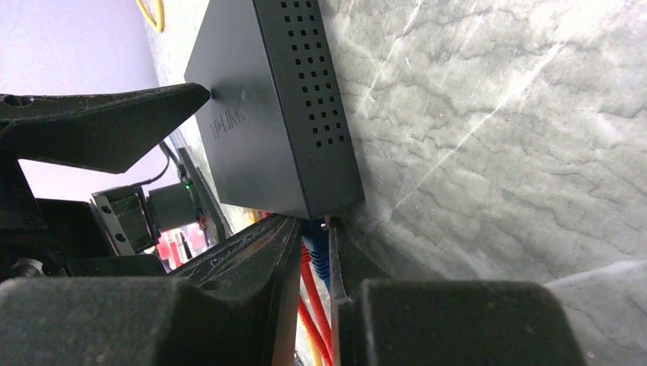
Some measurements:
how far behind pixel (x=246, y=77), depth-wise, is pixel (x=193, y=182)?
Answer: Approx. 33.4 cm
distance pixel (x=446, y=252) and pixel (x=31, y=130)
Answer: Approx. 17.8 cm
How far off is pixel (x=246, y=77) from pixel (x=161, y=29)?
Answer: Approx. 36.1 cm
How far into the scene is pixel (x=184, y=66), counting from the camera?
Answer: Approx. 36.6 cm
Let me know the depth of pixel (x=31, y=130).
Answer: Approx. 14.4 cm
